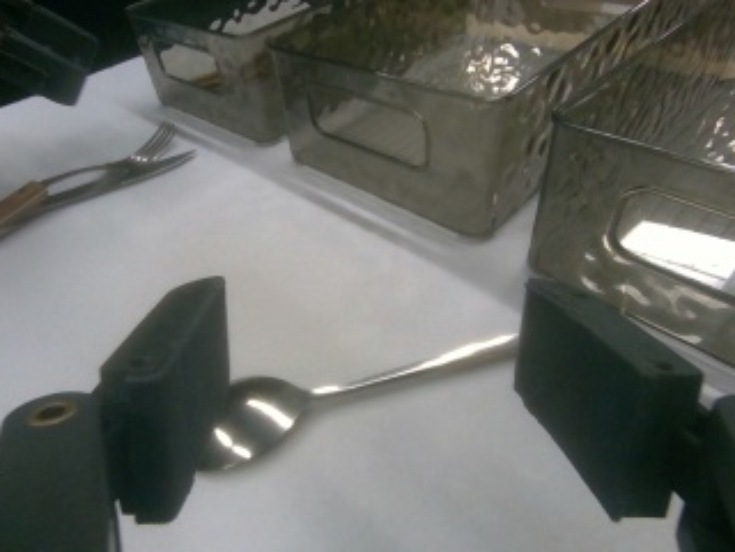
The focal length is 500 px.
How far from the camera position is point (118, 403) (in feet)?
0.210

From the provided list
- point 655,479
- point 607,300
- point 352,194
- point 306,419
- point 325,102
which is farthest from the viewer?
point 352,194

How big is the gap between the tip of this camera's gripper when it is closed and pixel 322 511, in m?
0.092

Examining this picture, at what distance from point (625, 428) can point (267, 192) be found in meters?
0.266

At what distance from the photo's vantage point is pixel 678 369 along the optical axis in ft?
0.235

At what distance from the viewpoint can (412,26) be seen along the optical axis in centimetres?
39.3

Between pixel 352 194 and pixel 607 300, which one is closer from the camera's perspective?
pixel 607 300

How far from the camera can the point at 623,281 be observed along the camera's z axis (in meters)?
0.209

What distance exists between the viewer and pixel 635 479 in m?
0.075

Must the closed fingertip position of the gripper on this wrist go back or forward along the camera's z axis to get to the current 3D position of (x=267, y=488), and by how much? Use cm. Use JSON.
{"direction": "forward", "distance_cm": 6.1}

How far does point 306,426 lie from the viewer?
190 mm

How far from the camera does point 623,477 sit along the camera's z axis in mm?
76

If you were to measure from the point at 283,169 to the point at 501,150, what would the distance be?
0.154 metres

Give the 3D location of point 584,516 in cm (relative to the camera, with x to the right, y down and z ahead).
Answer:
(6.9, 7.6, 16.4)

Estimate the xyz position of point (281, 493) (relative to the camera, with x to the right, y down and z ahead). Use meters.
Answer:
(-0.030, 0.076, 0.172)

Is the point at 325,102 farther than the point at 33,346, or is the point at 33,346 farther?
the point at 325,102

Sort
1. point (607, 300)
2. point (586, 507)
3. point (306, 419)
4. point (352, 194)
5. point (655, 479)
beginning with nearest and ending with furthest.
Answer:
point (655, 479), point (586, 507), point (306, 419), point (607, 300), point (352, 194)

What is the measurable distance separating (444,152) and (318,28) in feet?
0.483

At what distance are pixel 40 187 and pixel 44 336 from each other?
0.394 feet

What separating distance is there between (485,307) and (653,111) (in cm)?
15.4

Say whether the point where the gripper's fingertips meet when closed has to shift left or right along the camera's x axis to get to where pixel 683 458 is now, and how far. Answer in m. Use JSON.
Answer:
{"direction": "right", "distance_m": 0.044}

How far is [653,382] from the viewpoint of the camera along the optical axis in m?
0.071

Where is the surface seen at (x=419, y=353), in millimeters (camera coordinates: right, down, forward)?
(21, 32, 213)

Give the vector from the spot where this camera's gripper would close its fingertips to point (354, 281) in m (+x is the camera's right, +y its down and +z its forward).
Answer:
(-0.006, -0.004, 0.134)

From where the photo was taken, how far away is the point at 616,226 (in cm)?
19.8

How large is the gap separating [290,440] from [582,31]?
400 mm

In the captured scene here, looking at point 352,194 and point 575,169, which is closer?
point 575,169
